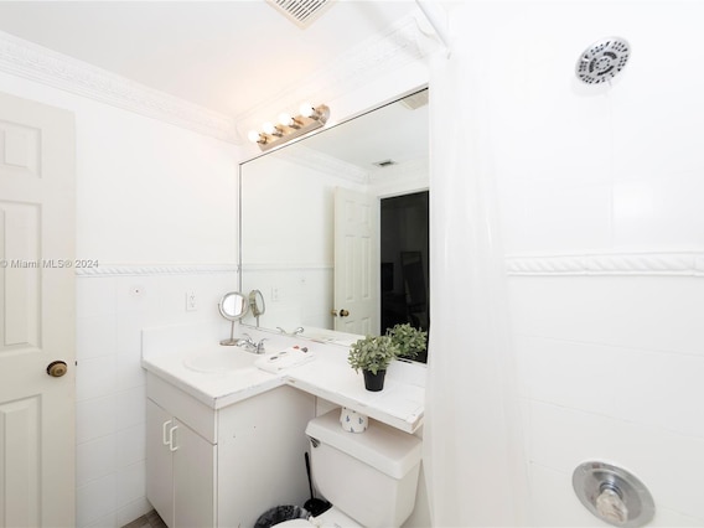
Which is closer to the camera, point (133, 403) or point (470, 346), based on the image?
point (470, 346)

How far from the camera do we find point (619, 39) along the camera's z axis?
0.81 meters

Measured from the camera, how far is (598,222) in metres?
0.87

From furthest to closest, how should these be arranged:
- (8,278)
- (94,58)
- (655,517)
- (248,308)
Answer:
1. (248,308)
2. (94,58)
3. (8,278)
4. (655,517)

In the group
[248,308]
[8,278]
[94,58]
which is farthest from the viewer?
[248,308]

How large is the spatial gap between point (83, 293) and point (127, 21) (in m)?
1.14

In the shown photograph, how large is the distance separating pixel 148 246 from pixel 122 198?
0.26 metres

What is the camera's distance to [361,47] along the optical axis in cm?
131

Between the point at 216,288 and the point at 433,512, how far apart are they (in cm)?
153

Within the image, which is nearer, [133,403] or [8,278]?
[8,278]

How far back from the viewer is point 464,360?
91 cm

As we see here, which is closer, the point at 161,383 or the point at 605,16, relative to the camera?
the point at 605,16

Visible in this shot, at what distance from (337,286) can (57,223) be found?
1.21 meters

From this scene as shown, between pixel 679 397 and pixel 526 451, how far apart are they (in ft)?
1.30

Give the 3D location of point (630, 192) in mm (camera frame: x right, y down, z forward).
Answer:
(697, -180, 830)

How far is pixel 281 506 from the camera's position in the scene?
4.40ft

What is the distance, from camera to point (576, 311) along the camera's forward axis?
90 centimetres

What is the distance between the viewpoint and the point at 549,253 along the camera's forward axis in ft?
3.07

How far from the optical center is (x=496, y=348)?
896mm

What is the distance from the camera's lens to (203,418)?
1.19 meters

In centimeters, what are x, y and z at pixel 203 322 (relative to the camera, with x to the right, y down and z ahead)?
(-87, 34, 179)

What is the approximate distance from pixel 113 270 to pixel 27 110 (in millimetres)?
706

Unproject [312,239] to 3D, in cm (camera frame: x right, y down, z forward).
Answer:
(-22, -13, 169)
